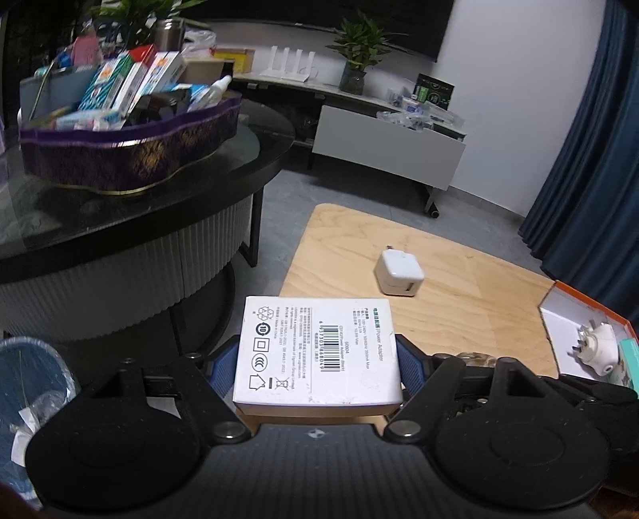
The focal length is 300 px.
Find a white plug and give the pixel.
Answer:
(597, 349)

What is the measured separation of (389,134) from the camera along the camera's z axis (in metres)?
1.071

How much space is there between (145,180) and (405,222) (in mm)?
1176

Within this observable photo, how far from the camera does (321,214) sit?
381 mm

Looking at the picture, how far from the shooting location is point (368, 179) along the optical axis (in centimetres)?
150.9

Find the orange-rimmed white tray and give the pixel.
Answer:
[587, 296]

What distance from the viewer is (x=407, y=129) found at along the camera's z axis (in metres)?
1.046

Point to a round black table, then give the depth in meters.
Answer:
(120, 208), 0.205 meters

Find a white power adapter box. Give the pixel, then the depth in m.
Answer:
(318, 351), 0.132 m

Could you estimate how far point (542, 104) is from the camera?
1.127 meters

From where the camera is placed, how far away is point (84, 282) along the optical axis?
256 mm

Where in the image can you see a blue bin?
[28, 391]

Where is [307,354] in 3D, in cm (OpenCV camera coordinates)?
(-0.5, 3.7, 13.1)

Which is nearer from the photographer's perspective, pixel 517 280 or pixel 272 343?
pixel 272 343

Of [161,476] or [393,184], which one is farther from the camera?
[393,184]

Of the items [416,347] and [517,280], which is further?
[517,280]

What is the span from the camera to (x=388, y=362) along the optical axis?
5.08 inches

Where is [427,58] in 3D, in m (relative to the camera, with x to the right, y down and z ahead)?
(0.548, -1.076, 1.134)

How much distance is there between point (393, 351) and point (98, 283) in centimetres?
31.7

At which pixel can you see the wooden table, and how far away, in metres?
(459, 288), 0.328 metres

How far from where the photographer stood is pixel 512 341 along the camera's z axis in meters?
0.276

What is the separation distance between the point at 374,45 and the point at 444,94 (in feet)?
1.477

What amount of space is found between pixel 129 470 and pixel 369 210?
1.297m
